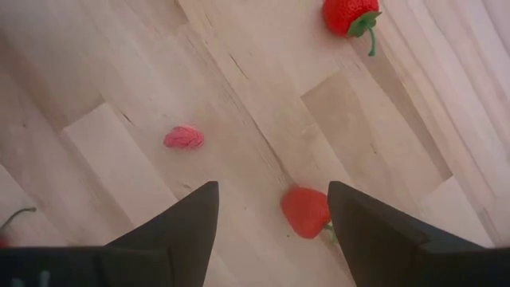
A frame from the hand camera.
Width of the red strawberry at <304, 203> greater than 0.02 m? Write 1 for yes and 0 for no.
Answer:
1
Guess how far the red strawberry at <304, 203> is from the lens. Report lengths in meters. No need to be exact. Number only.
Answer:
0.21
